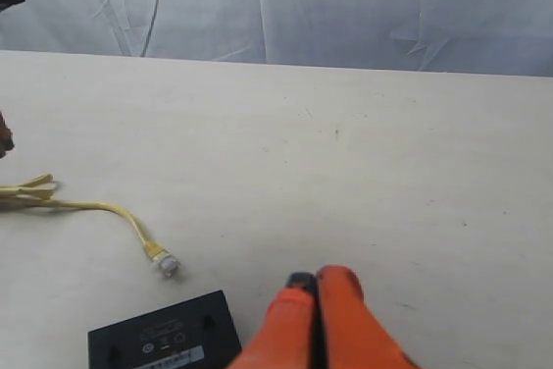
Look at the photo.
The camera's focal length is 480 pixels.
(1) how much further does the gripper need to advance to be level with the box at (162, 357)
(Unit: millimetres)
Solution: 128 mm
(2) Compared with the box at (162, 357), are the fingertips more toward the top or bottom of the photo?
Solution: top
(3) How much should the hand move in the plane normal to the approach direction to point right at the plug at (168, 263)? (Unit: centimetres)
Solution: 10.9 cm left and 11.5 cm down
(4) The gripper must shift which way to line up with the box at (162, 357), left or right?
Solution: left
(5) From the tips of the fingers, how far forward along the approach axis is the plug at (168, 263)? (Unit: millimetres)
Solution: 222 mm
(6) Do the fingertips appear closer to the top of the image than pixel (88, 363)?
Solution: yes
